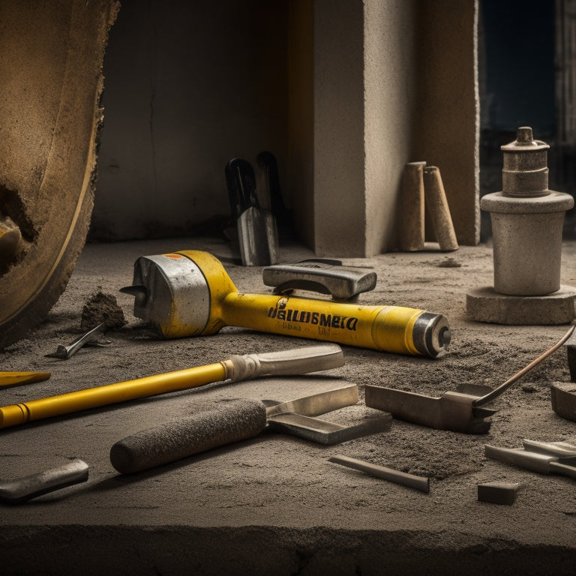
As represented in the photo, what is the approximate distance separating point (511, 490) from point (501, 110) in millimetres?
7578

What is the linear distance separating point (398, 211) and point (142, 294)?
270 cm

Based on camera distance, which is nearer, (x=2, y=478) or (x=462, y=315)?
(x=2, y=478)

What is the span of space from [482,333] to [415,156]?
2.65 meters

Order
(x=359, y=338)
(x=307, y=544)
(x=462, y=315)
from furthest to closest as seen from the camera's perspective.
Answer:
1. (x=462, y=315)
2. (x=359, y=338)
3. (x=307, y=544)

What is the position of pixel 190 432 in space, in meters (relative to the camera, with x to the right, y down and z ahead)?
(-0.22, 0.33, 1.94)

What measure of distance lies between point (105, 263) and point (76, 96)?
1.74m

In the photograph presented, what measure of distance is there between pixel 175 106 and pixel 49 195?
265 centimetres

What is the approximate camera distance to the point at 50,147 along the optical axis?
3398 mm

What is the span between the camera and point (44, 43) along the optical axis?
3301 millimetres

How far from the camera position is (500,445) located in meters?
2.06

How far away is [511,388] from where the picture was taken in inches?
99.1

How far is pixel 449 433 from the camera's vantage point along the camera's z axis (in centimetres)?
213

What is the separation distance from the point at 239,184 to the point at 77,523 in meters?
3.81

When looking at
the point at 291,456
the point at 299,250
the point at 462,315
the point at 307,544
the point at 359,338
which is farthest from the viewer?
the point at 299,250

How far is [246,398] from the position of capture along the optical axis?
7.72 feet

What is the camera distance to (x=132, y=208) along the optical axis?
5.90m

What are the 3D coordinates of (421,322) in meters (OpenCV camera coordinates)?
(0.45, 0.12, 2.81)

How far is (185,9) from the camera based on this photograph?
226 inches

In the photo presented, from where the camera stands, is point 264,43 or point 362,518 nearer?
point 362,518

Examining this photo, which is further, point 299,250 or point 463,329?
point 299,250

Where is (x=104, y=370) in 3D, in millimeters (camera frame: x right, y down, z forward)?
(-601, 272, 2766)

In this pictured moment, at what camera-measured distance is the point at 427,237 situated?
572 centimetres
